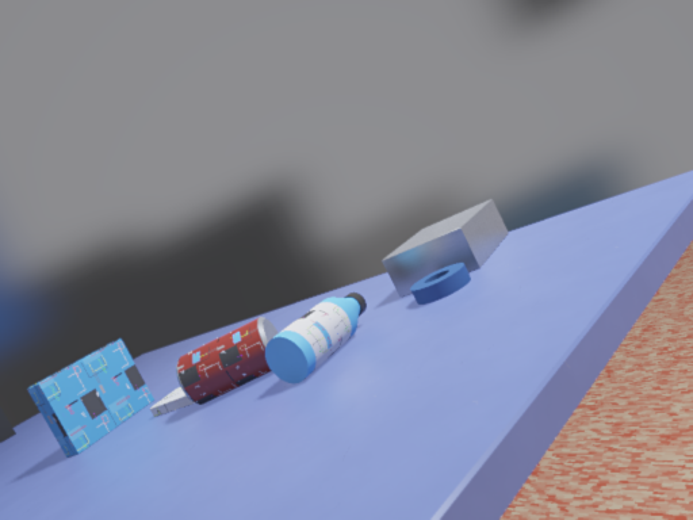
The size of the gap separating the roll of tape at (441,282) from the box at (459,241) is 11 mm.
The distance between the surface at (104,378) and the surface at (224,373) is 299 mm.
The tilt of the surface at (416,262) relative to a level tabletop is 90°.
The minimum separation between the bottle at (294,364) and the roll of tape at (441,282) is 60 mm.
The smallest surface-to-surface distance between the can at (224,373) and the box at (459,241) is 161 mm.
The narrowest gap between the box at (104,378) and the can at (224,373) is 212 mm.
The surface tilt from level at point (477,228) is 90°.
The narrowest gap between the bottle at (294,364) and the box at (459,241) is 64 mm.
